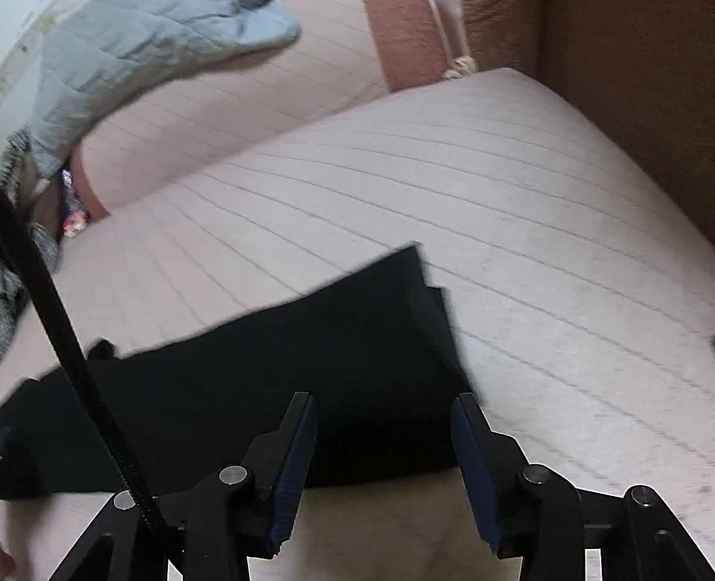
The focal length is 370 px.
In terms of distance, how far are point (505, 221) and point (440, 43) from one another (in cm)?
40.4

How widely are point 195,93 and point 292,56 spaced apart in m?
0.181

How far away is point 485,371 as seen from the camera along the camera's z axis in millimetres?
185

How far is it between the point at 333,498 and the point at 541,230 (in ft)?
0.711

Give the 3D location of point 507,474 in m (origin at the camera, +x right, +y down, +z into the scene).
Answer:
(0.035, 0.043, 0.073)

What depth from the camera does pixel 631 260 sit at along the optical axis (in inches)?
7.59

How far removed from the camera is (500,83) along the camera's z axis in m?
0.436

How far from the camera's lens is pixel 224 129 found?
0.560 metres

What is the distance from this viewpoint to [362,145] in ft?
1.333

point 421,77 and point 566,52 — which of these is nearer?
point 566,52

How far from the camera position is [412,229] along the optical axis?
281 millimetres

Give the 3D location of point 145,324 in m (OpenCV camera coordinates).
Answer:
(-0.216, 0.032, 0.331)

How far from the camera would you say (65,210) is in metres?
0.674

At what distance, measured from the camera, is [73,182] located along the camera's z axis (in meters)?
0.653

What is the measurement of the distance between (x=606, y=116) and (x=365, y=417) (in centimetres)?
40.1

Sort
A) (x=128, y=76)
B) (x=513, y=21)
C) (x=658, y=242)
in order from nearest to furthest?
(x=658, y=242) → (x=513, y=21) → (x=128, y=76)

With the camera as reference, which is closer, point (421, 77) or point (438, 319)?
point (438, 319)
